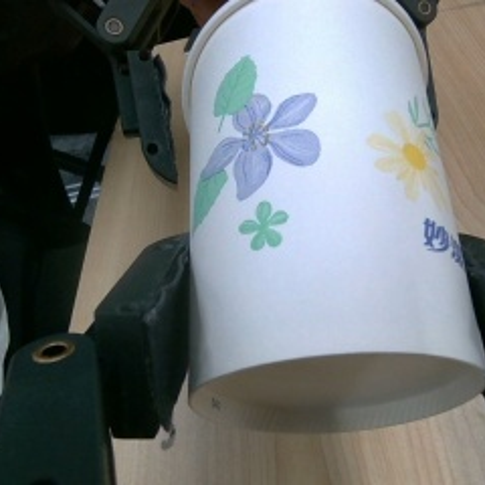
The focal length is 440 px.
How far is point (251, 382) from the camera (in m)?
0.074
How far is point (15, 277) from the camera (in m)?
0.310
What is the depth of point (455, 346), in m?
0.070
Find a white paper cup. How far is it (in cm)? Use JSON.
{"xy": [336, 340], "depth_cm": 6.5}
